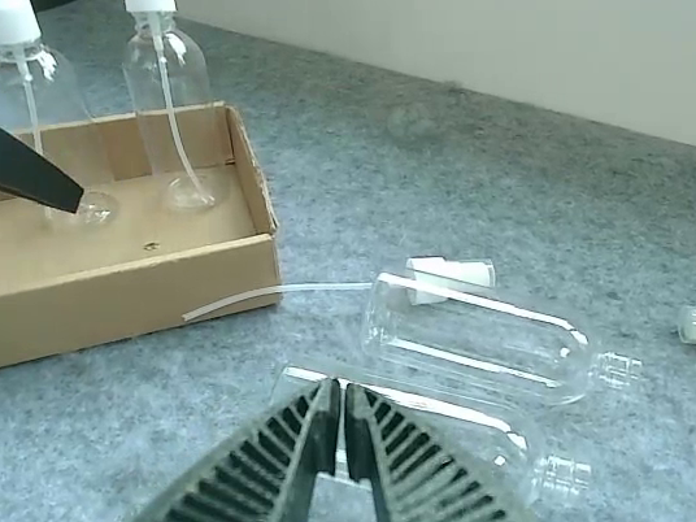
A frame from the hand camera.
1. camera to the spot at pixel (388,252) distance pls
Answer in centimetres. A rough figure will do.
32 cm
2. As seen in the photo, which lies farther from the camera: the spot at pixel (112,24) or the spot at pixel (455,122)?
The spot at pixel (112,24)
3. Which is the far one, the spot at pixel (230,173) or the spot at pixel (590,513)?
The spot at pixel (230,173)
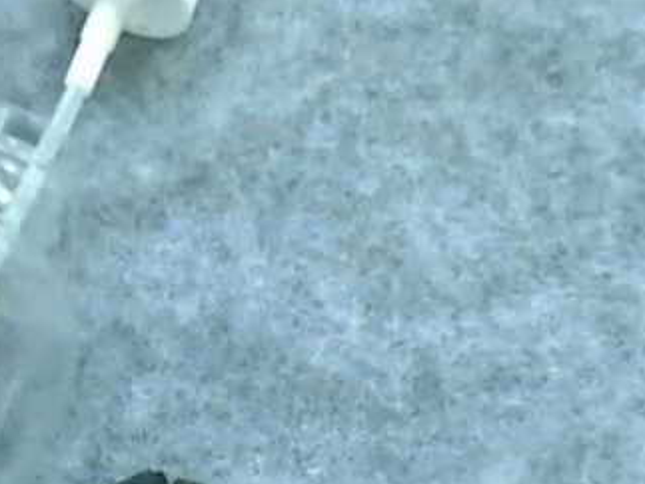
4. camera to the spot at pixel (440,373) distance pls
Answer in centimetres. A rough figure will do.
14 cm
